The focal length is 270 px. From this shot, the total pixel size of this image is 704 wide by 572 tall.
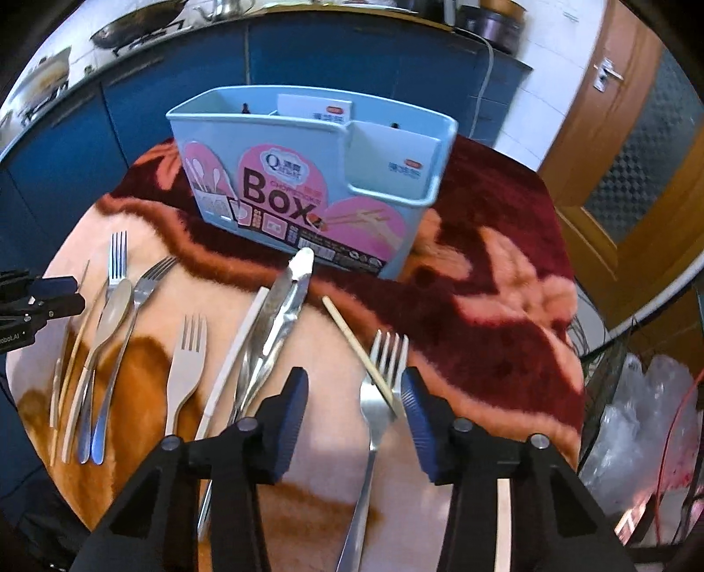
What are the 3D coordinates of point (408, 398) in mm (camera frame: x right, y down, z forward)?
(23, 40, 109)

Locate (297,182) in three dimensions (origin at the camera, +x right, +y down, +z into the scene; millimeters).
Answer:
(-31, -69, 139)

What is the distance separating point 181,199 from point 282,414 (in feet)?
0.88

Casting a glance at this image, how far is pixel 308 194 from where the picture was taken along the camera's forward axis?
144 millimetres

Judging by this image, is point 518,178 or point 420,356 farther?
point 518,178

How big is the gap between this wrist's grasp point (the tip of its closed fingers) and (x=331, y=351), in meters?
0.04

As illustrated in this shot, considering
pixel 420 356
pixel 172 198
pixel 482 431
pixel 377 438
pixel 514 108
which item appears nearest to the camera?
pixel 482 431

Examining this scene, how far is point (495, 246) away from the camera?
21.8cm

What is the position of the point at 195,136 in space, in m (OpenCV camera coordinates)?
(-0.102, -0.110, 0.127)

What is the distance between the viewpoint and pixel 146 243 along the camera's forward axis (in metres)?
0.19

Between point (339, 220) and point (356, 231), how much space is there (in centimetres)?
1.2

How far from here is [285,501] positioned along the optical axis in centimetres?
11.5

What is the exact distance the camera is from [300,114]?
0.15 m

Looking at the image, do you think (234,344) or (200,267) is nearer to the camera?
(234,344)

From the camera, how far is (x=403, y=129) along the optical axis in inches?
5.75

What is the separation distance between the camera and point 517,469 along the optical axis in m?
0.06

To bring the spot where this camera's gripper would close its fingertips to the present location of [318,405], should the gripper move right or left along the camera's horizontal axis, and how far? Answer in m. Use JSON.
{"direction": "left", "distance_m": 0.020}

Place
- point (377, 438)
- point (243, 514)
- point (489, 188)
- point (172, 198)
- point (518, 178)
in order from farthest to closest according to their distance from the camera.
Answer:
point (518, 178)
point (489, 188)
point (172, 198)
point (377, 438)
point (243, 514)

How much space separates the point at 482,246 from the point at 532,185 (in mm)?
204

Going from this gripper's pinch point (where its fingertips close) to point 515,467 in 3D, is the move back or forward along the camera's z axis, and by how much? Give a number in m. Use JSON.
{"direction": "back", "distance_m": 0.068}

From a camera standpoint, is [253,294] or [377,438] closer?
[377,438]

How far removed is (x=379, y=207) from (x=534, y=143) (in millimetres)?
1417

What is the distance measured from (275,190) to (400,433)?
0.16m

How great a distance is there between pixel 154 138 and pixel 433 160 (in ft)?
2.41

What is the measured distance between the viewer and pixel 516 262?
21.2 centimetres

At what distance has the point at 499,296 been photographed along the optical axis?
8.22 inches

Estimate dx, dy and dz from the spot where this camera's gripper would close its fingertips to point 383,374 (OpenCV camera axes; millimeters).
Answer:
(17, 4, 26)
